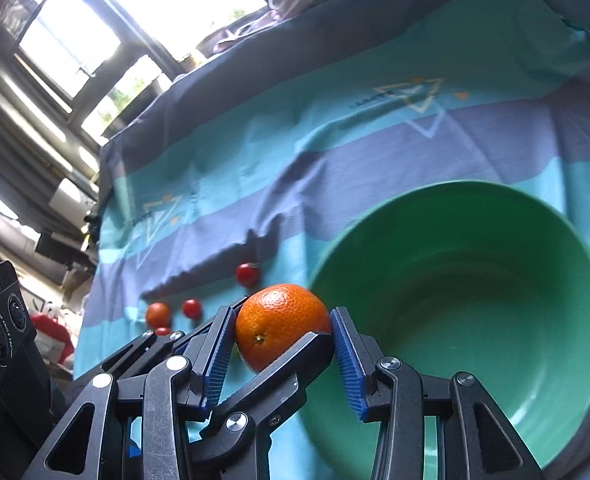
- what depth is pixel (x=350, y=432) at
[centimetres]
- 14 centimetres.
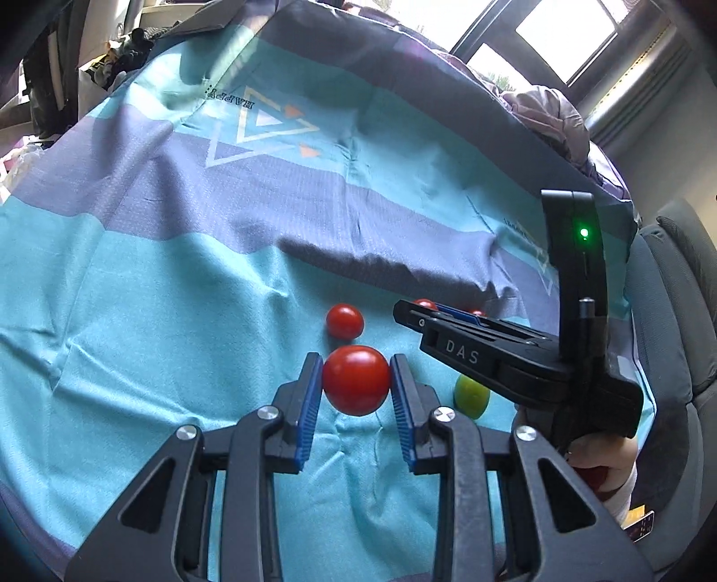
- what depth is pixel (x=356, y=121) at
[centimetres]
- 38 centimetres.
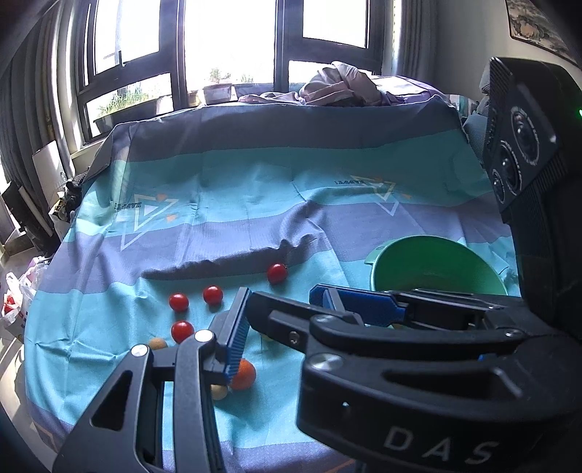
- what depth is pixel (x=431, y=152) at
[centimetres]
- 56 centimetres.
